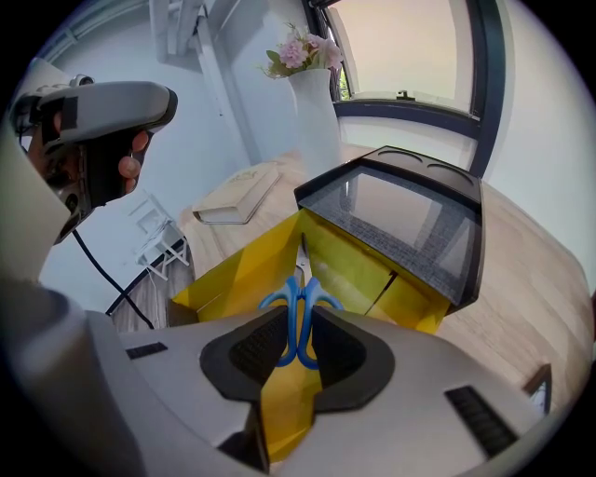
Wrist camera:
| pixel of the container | (x=233, y=274) |
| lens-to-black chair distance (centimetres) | Not in this picture |
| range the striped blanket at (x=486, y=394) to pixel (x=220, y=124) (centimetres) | No striped blanket in view |
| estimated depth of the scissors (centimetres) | 13.2 |
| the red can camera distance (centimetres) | No red can visible |
